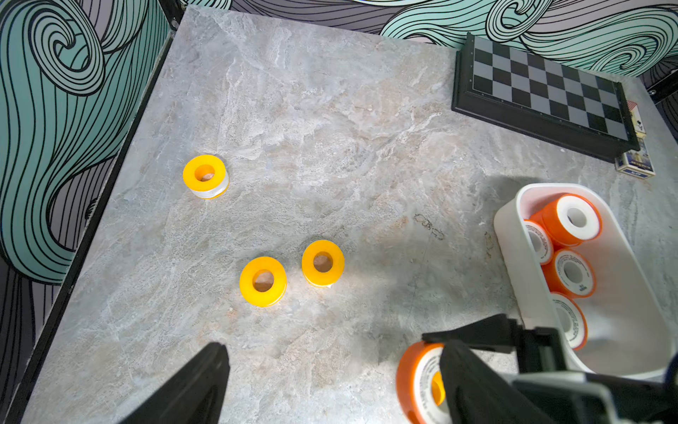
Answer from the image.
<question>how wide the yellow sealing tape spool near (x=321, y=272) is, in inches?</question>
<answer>Around 2.3 inches</answer>
